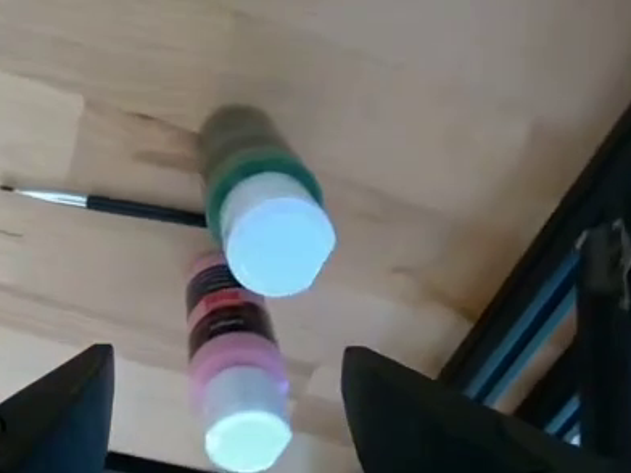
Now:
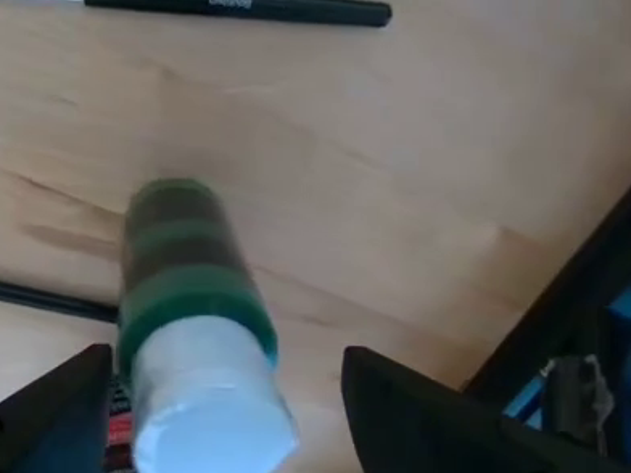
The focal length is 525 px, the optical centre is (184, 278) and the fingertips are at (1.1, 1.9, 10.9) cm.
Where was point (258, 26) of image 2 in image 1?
out of view
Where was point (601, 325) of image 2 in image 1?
[625, 195]
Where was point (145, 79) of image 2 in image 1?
[221, 23]
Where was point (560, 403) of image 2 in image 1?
[592, 266]
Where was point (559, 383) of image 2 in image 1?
[591, 250]
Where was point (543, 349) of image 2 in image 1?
[577, 228]
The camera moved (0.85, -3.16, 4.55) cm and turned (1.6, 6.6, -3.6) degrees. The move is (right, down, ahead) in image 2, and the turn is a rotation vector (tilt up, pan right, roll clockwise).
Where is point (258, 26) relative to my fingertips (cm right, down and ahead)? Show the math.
In image 1: out of view, so can't triangulate
Depth ≈ 14.6 cm
Right of the camera = (x - centre x) · depth / focal length = (258 - 184) · 14.6 / 525 = 2.1 cm
Down from the camera = (y - centre y) · depth / focal length = (26 - 278) · 14.6 / 525 = -7.0 cm
From the fingertips = (right, down, depth) - fingertips = (2.1, -7.0, 14.6) - (1.1, 1.9, 10.9) = (1.0, -8.9, 3.7) cm
If I closed now, would that point be between the fingertips? no
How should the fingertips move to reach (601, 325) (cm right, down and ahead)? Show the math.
In image 1: (625, 195)
Lens distortion: small
With the camera's turn undone = (625, 195) rotated by (-1.6, -6.6, 3.6) degrees = (533, 240)
Parallax in y = 240 - 325 = -85 px
Pixels from centre = 240 - 278 = -38 px
Depth = (focal length · move down - pixels from centre · move ahead) / parallax = (525 · (-3.16) - (-38) · 4.55) / (-85) = (-1659 - (-172.9)) / (-85) = -1486.1 / (-85) = 17.5 cm
Right of the camera ≈ 14.1 cm
Down from the camera ≈ 1.6 cm
From the fingertips = (right, down, depth) - fingertips = (14.1, 1.6, 17.5) - (1.1, 1.9, 10.9) = (13.0, -0.3, 6.6) cm
If I closed now, would that point be between the fingertips? no
